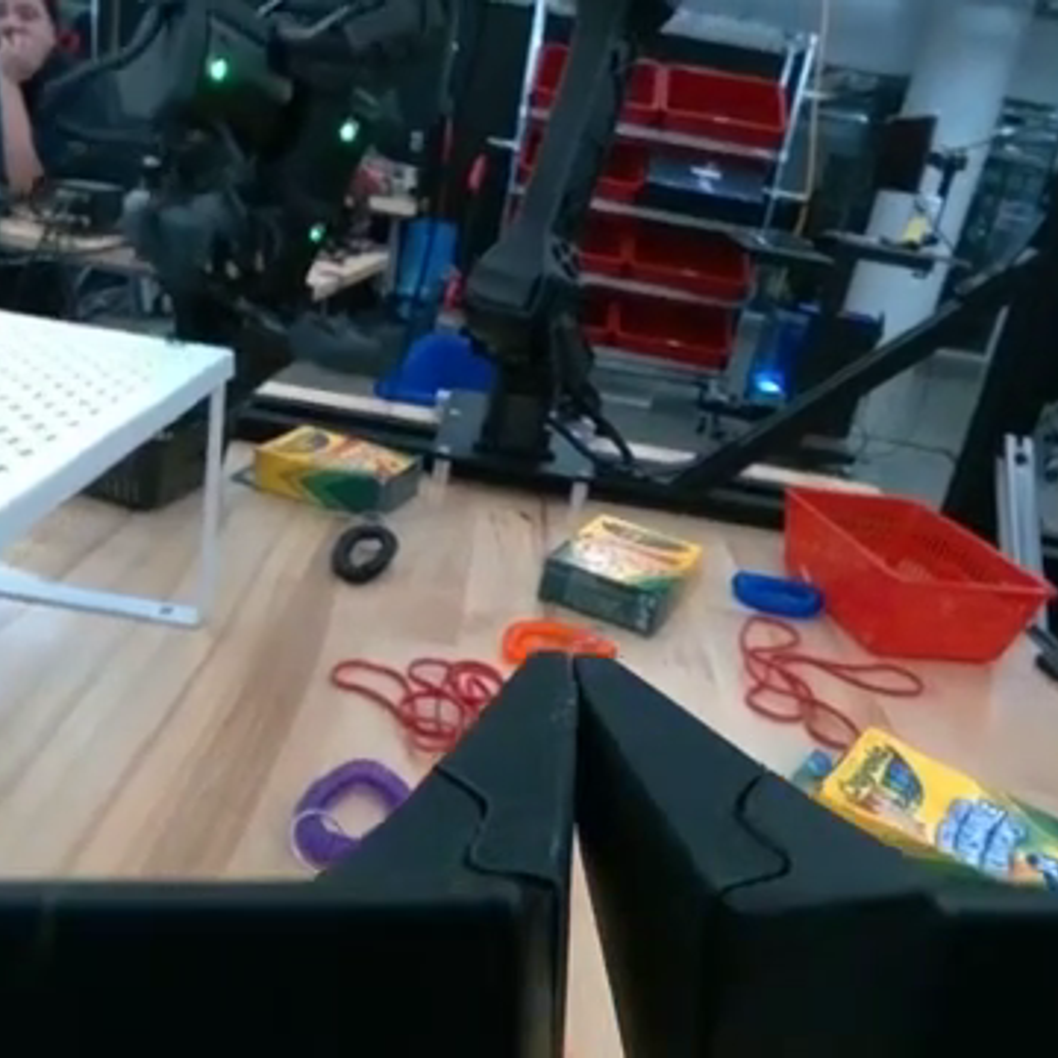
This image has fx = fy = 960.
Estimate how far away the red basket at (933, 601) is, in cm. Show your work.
Real size ≈ 16.0 cm
Opposite edges: (788, 504), (1005, 649)
Size in the image = √((1005 - 788)² + (649 - 504)²) = 261 px
Distance from the camera = focal length · real size / size in the image = 960 · 16.0 / 261 = 58.9 cm
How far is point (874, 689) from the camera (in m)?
0.525
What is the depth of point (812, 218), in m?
3.655
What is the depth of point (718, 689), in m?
0.499
